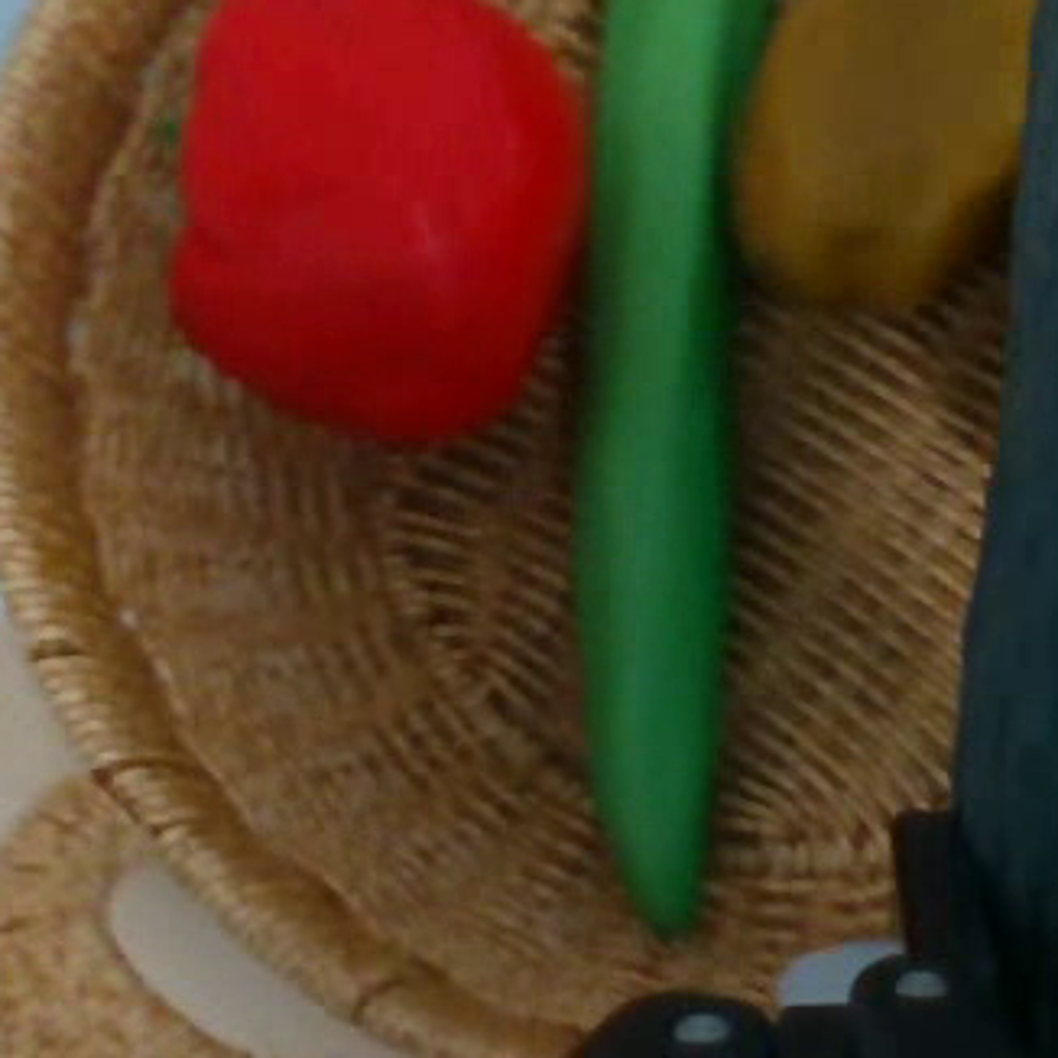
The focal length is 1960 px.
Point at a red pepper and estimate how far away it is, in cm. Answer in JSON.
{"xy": [384, 134], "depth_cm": 31.3}
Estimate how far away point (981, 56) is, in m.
0.322
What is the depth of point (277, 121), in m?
0.311
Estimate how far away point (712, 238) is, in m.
0.350
